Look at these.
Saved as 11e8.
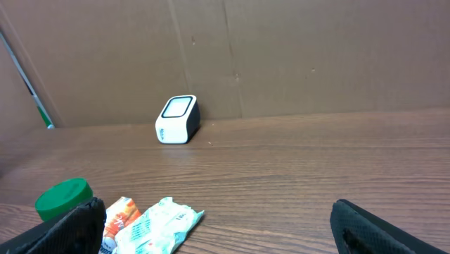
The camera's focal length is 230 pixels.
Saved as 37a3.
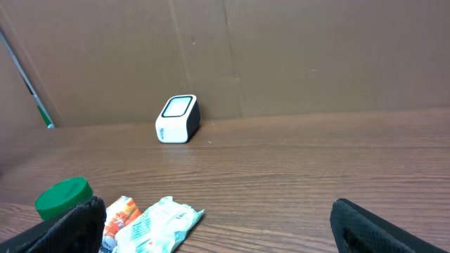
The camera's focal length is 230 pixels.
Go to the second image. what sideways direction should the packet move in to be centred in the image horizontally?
Right.
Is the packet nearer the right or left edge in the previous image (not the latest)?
Left.
